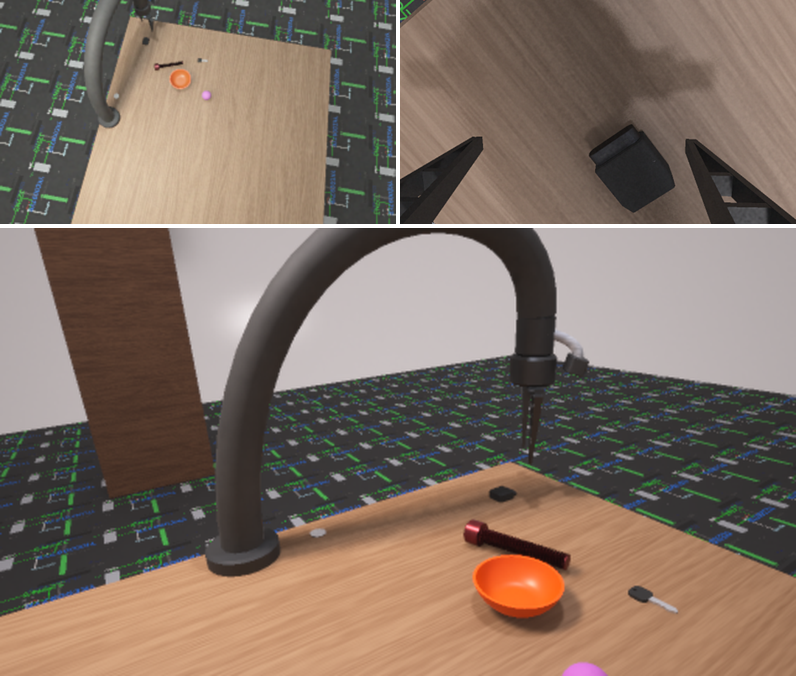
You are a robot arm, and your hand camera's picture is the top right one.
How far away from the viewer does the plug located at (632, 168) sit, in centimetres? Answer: Roughly 19.3 centimetres.
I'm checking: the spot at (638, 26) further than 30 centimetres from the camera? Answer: No.
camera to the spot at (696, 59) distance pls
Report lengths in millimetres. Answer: Roughly 188 millimetres.
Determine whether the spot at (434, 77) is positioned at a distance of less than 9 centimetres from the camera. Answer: No.
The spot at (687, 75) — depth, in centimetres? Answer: Roughly 19.1 centimetres.
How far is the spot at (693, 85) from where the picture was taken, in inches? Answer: Roughly 7.6 inches.
